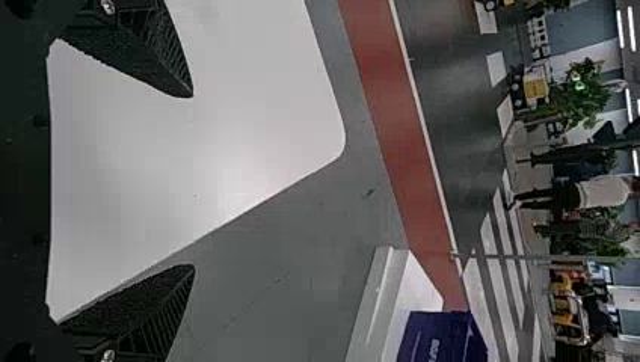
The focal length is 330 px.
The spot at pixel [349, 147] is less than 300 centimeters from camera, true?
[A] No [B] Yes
B
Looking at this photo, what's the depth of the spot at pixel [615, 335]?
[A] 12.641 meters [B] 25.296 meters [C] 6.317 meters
C
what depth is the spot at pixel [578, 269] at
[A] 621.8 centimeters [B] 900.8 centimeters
A
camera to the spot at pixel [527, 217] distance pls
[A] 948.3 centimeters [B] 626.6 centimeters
B
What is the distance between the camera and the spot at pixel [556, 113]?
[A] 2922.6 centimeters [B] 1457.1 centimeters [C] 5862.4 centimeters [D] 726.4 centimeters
D
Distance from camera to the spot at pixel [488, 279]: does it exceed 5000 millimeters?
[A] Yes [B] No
B
